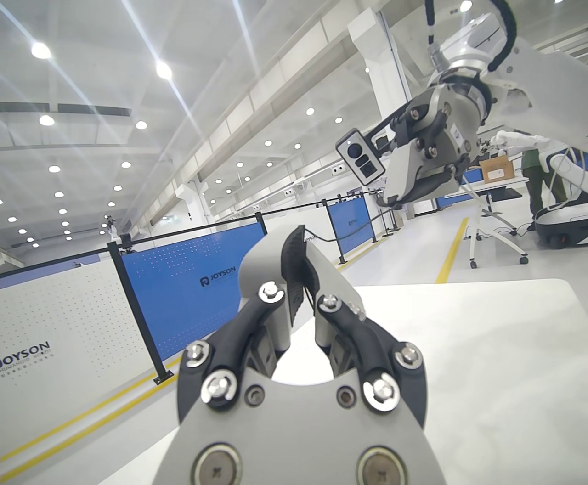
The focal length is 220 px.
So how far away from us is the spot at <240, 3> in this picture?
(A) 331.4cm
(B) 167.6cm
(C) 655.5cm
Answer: (A) 331.4cm
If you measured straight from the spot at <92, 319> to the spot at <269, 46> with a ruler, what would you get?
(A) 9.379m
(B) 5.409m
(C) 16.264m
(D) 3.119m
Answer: (B) 5.409m
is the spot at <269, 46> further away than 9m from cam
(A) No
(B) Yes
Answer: (A) No
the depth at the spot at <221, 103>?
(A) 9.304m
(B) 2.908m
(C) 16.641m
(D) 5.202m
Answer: (D) 5.202m
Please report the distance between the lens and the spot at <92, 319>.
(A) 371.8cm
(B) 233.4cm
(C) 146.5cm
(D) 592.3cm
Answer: (C) 146.5cm
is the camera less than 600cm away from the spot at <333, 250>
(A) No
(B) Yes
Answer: (B) Yes
